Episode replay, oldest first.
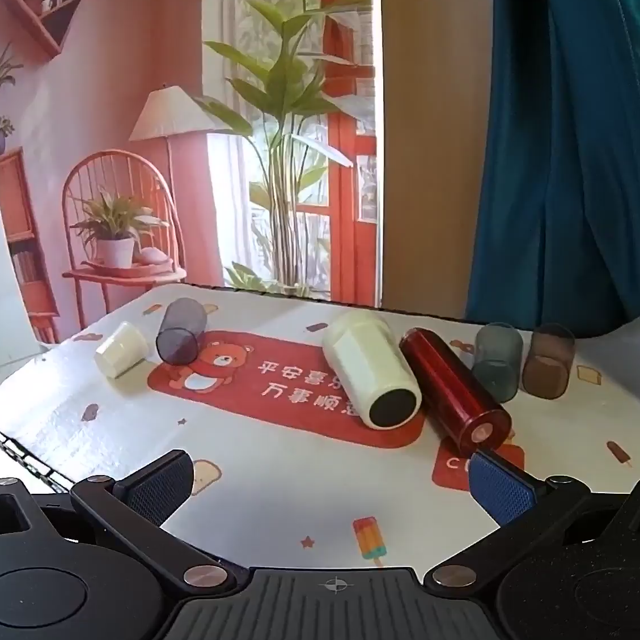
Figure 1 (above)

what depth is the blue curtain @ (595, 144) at About 39.5 cm.
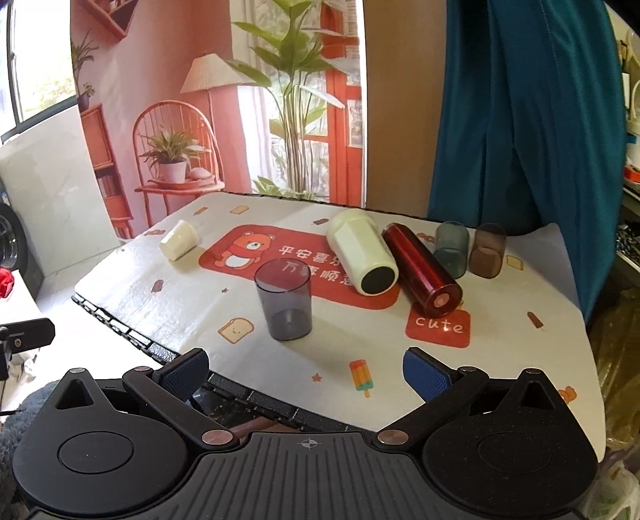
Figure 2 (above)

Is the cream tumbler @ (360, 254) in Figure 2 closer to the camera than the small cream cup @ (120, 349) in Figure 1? Yes.
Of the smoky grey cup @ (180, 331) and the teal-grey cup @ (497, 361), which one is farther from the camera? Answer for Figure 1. The smoky grey cup.
